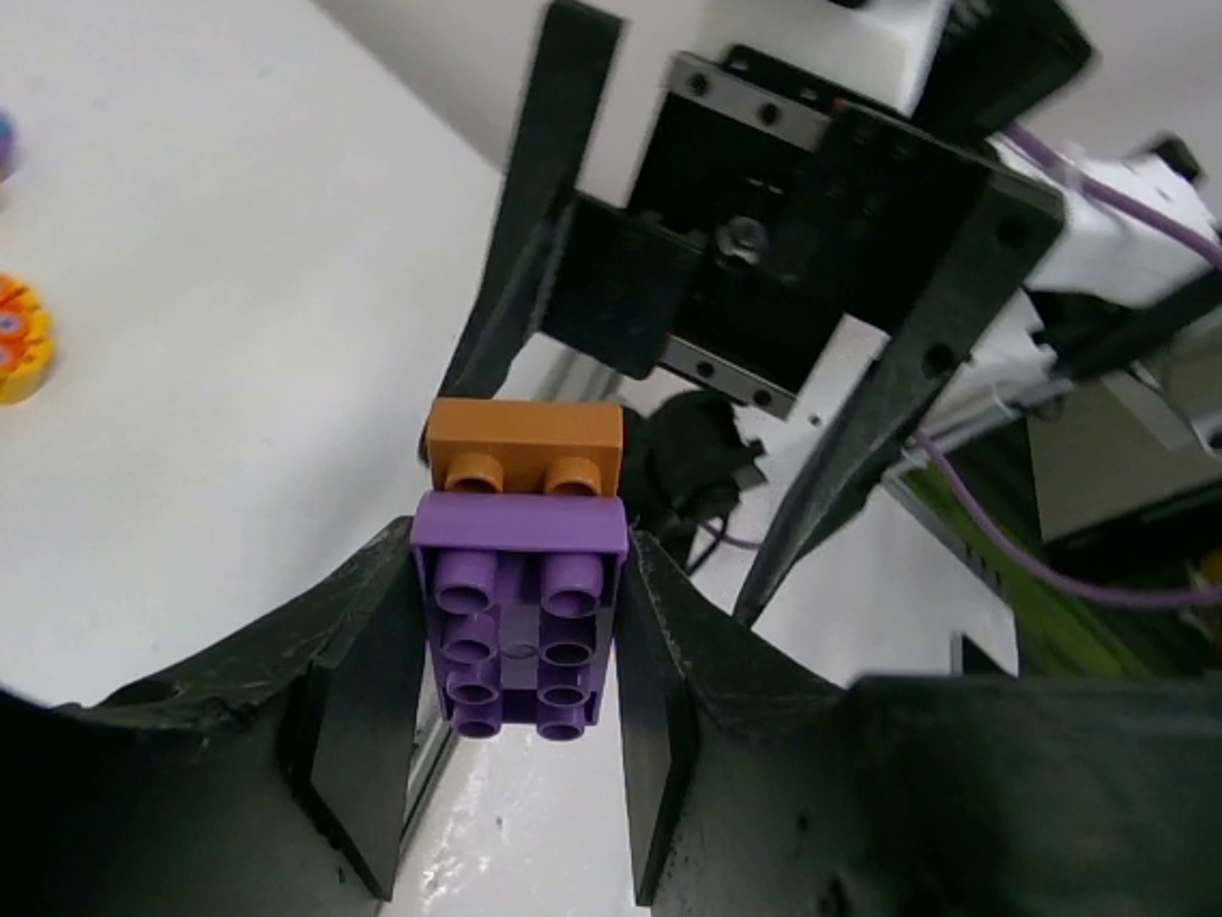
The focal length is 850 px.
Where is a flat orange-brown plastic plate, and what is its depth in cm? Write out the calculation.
Pixel: (525, 443)
Edge pixels: (425, 443), (621, 450)
Apparent size = √((621 - 425)² + (450 - 443)²) = 196 px
Physical size ≈ 3.2 cm
Distance from the camera = focal length · physical size / apparent size = 850 · 3.2 / 196 = 13.9 cm
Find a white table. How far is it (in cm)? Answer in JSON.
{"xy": [190, 421], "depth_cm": 50.8}
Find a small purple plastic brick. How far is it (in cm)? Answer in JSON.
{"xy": [518, 626], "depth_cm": 13.9}
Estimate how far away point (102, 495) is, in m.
0.458
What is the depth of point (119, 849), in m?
0.050
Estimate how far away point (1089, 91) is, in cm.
63.9
